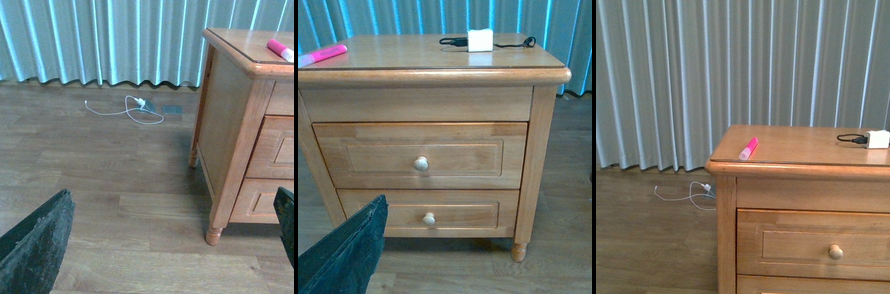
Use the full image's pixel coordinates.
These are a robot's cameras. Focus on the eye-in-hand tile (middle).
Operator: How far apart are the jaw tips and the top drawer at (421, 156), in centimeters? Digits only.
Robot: 36.7
